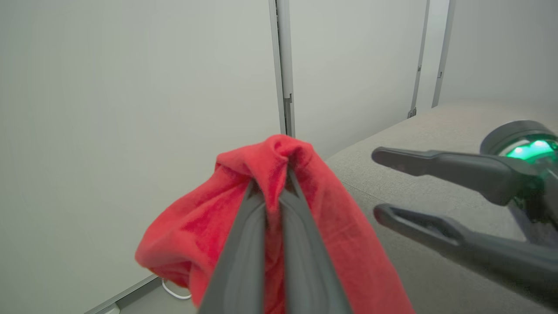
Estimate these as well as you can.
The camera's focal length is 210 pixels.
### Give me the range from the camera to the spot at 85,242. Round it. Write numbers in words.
Fifty-one centimetres.

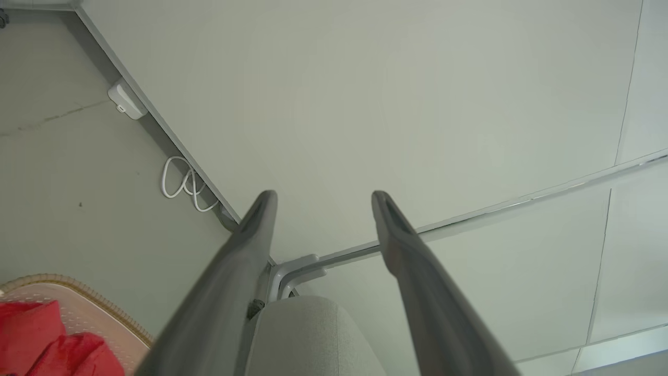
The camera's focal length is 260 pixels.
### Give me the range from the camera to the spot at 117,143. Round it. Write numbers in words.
Sixty centimetres.

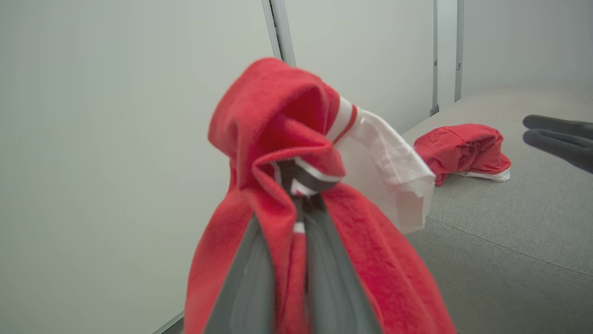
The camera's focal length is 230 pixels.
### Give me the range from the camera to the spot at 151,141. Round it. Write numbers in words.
Fifty-two centimetres.

